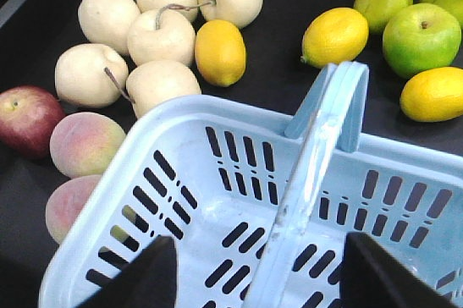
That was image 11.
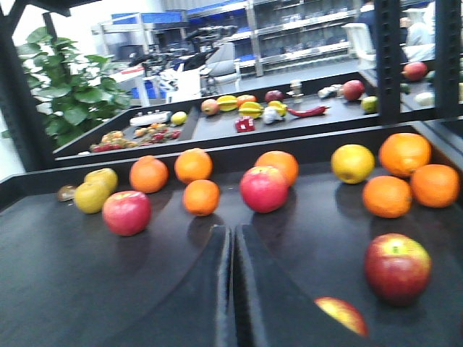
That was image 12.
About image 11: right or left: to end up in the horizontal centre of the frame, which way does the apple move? right
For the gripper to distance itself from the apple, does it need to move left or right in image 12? left
